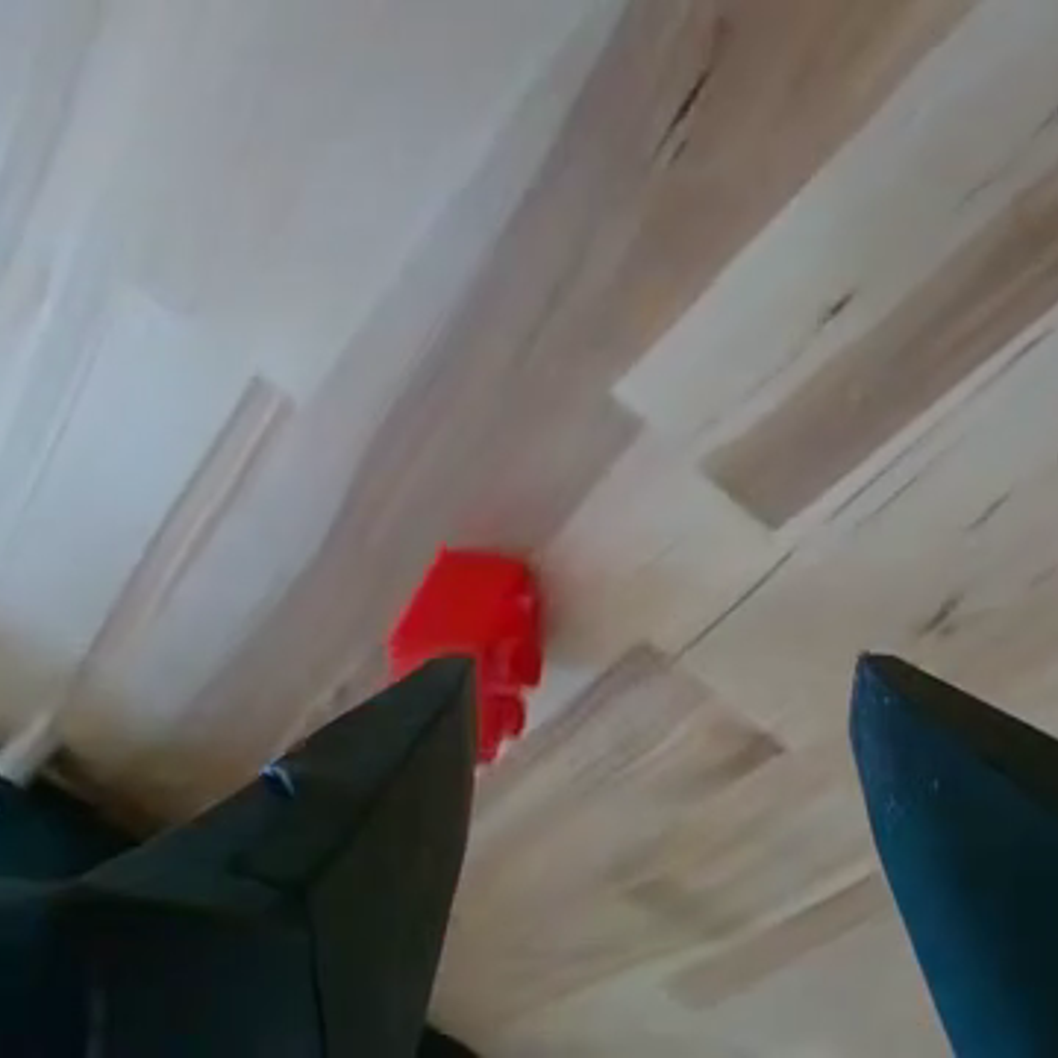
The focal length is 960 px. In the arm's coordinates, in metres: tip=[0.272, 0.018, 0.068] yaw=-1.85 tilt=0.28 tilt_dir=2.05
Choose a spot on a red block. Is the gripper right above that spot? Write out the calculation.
Red block: at (474, 615)
Going straight down, the gripper lands at: (741, 412)
Gap right in the image ~ -0.050 m
Gap up in the image ~ -0.041 m
Image right, in the arm's axes = (cos(yaw), sin(yaw)) = (cos(-1.85), sin(-1.85)) = (-0.276, -0.961)
Image up, in the arm's axes = (-sin(yaw), cos(yaw)) = (0.961, -0.276)
Move = gap right * image right + gap up * image up = -0.050 * (-0.276, -0.961) + (-0.041) * (0.961, -0.276) = (-0.026, 0.059) m
Target = tip + move = (0.272, 0.018) + (-0.026, 0.059) = (0.246, 0.077) m
Length of the move = sqrt((-0.026)**2 + 0.059**2) = 0.064 m
Lined up (within 0.02 m)? 0.064 >= 0.02, so no
